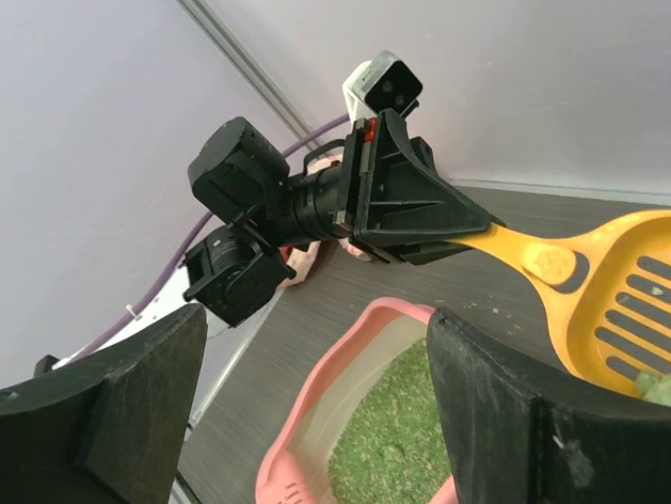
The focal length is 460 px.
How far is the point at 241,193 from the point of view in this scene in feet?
1.191

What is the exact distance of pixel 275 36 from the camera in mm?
804

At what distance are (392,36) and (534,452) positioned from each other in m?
0.675

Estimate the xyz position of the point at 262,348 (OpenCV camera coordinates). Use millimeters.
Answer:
(-143, 190, 901)

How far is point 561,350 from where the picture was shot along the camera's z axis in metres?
0.244

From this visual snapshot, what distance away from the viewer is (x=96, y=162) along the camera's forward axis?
2.544 feet

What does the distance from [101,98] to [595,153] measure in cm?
76.9

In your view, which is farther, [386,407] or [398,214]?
[386,407]

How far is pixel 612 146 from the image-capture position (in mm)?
608

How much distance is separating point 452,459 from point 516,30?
0.558 m

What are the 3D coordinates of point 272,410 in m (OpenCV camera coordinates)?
(-0.110, 0.277, 0.798)

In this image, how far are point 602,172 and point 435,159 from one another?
28.3 cm

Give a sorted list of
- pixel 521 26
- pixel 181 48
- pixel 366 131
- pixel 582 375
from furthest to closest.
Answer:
pixel 181 48, pixel 521 26, pixel 366 131, pixel 582 375

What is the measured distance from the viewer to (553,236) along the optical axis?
673 millimetres

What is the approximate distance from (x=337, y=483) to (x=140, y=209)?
1.884 feet

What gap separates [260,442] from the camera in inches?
30.35

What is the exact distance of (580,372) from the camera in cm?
23.8

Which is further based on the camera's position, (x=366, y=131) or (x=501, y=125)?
(x=501, y=125)

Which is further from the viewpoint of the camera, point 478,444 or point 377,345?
point 377,345

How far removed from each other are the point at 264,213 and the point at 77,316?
0.590m

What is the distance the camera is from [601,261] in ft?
0.782

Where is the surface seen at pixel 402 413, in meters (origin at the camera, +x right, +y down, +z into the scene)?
(0.091, 0.220, 0.626)

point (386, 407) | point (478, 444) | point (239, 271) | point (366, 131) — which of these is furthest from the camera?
point (386, 407)
